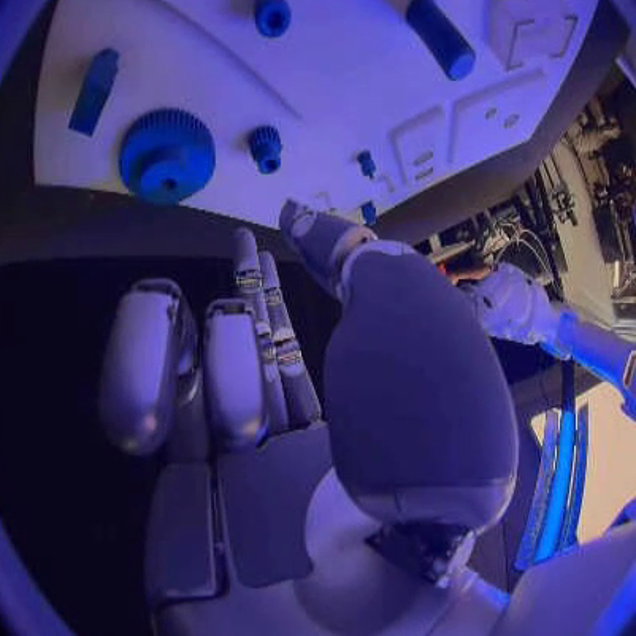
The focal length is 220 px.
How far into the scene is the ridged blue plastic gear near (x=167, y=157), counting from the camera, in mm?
about 85 millimeters
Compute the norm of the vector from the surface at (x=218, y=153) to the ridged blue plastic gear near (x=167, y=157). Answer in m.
about 0.044 meters
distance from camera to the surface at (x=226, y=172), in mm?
about 140 millimeters
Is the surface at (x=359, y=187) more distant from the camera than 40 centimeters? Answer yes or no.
no
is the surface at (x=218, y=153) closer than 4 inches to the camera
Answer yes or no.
no
